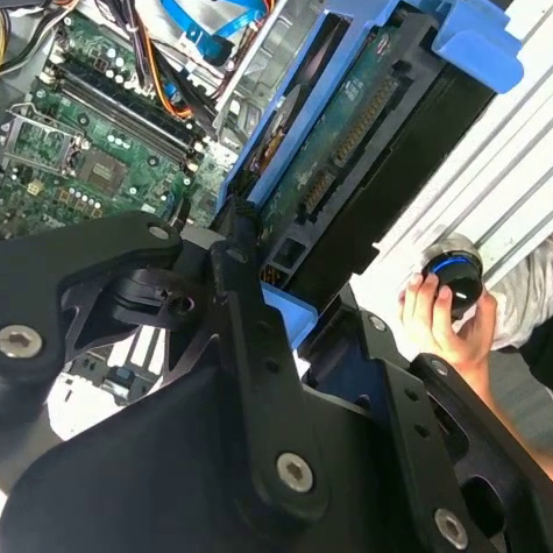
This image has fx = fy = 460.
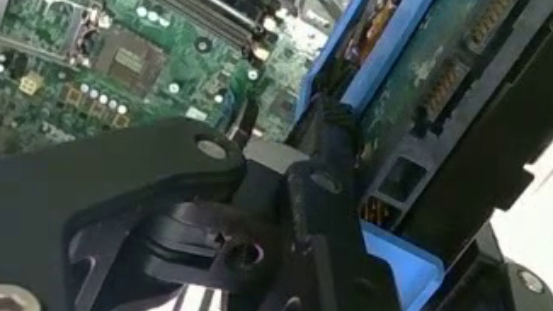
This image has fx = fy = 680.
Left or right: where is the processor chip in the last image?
left
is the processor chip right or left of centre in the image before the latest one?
left
